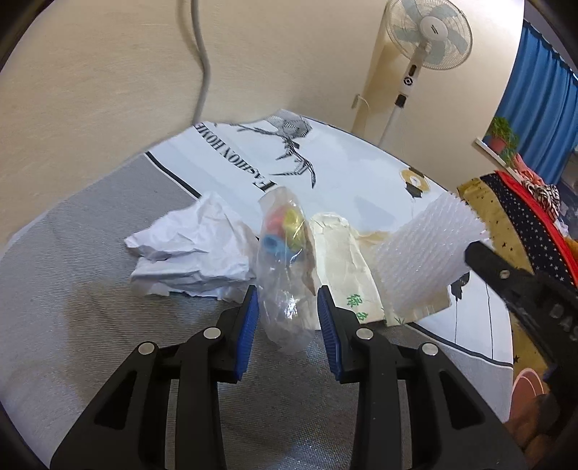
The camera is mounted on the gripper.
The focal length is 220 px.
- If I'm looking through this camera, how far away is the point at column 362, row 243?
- Roughly 162 mm from the viewpoint.
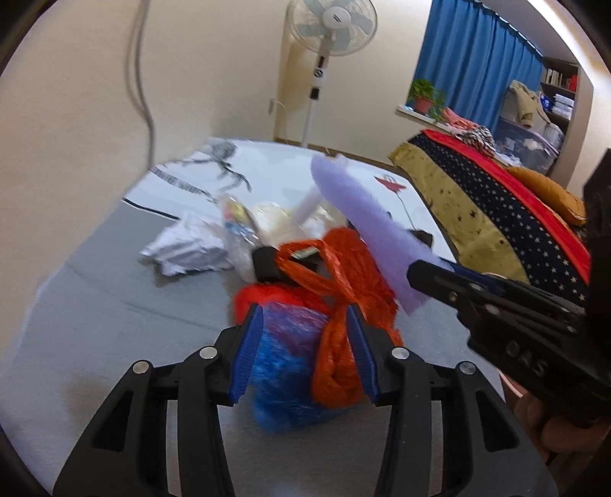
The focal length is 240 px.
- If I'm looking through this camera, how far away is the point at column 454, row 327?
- Roughly 209 mm from the viewpoint.
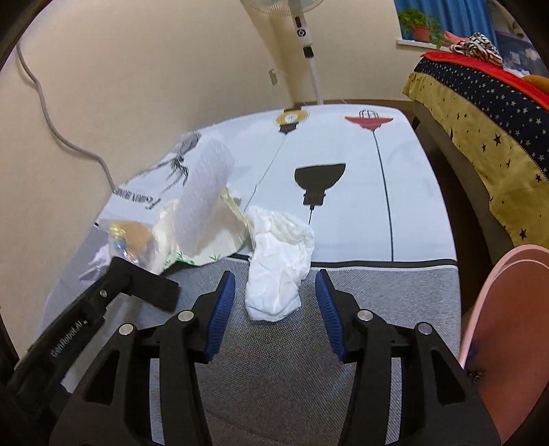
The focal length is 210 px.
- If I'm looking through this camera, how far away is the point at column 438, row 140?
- Roughly 492 mm from the viewpoint.
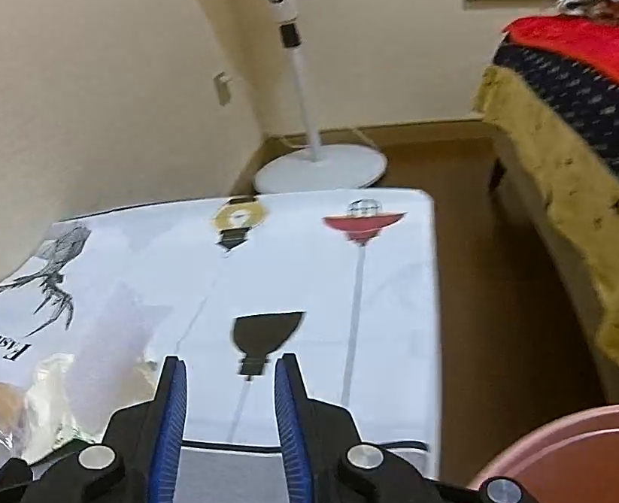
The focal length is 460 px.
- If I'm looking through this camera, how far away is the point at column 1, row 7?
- Roughly 447 mm from the viewpoint.
